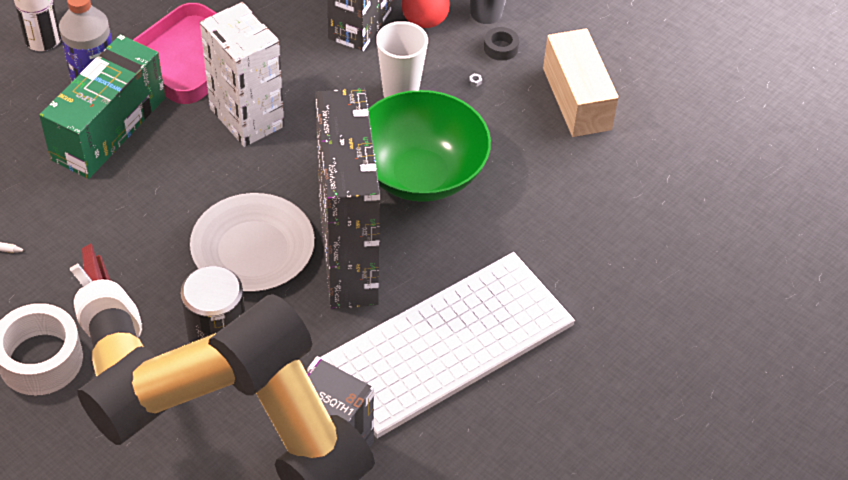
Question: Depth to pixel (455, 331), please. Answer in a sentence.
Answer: It's 189cm away.

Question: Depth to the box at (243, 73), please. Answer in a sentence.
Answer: It's 198cm away.

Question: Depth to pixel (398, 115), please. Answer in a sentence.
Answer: It's 208cm away.

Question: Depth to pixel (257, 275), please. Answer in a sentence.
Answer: It's 195cm away.

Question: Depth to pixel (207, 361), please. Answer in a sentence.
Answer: It's 149cm away.

